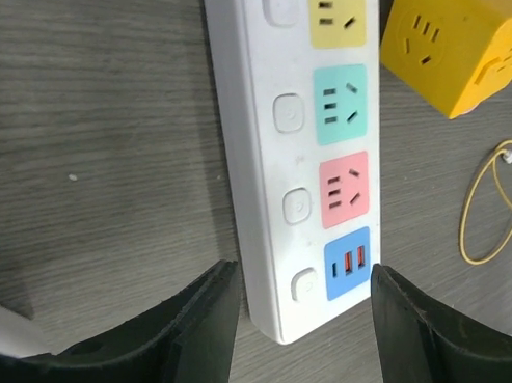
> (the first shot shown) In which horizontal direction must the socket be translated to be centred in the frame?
left
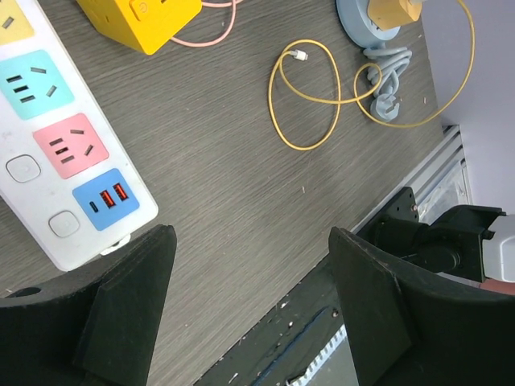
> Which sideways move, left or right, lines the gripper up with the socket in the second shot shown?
left
